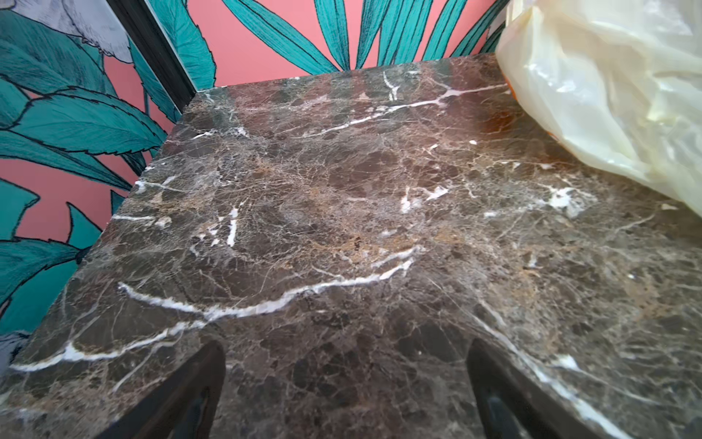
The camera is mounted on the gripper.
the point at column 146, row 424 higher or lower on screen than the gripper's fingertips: Lower
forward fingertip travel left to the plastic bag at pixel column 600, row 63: 0.116 metres
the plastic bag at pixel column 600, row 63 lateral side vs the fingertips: Right
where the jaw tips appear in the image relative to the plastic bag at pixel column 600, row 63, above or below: Below
